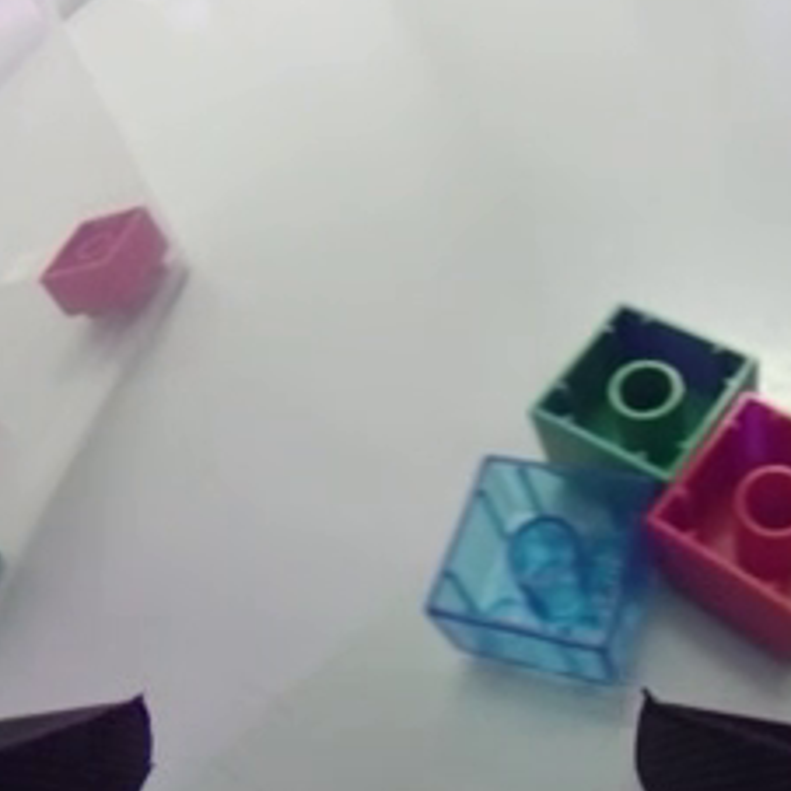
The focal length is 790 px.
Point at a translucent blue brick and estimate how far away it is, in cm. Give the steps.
Location: (544, 572)
Edge pixels: (454, 540), (645, 585)
Apparent size = √((645 − 454)² + (585 − 540)²) = 196 px
Real size ≈ 3.4 cm
Distance = focal length × real size ÷ apparent size = 790 × 3.4 ÷ 196 = 13.7 cm
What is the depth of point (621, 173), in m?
0.20
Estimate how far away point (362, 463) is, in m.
0.18
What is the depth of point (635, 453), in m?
0.14
